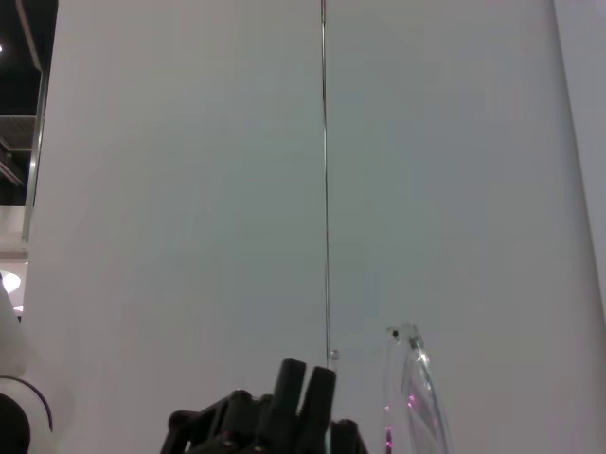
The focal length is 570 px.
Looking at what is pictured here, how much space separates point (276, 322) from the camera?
721 mm

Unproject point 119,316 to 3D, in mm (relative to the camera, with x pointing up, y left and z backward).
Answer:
(-110, 236, -717)

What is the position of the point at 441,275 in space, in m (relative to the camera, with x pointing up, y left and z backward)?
(-0.061, -0.170, -0.741)

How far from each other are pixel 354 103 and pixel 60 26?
16.59 inches

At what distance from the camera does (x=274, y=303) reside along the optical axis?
0.73 metres

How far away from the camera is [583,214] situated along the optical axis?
29.93 inches

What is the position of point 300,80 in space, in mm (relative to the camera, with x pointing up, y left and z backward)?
(202, 12, -784)

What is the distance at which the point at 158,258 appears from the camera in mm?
735

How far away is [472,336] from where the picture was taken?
0.72 m

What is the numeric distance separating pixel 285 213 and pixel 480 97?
12.23 inches

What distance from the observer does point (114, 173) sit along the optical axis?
0.76 meters

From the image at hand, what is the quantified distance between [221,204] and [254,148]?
89 mm

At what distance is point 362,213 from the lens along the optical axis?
75.4 cm

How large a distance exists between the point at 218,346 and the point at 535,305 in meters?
0.40

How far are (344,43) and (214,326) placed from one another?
16.59 inches

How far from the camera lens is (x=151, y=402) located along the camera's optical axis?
27.30 inches

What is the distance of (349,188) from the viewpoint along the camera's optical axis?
0.76 meters

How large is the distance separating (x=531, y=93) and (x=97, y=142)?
1.935 ft
